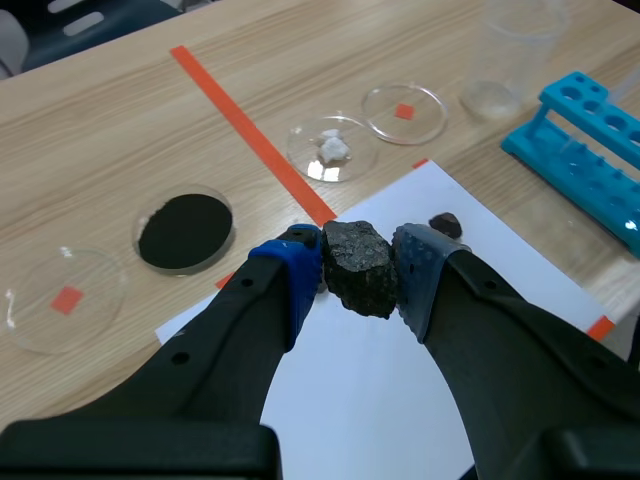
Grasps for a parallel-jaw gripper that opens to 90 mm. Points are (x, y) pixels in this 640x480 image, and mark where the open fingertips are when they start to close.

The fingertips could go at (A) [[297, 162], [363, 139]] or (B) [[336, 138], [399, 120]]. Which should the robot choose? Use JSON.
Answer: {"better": "A", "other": "finger_hits_object"}

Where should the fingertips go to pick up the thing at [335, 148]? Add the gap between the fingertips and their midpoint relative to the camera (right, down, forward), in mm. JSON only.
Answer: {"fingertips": [[308, 153], [355, 144]], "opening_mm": 49, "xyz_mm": [9, -99, 396]}

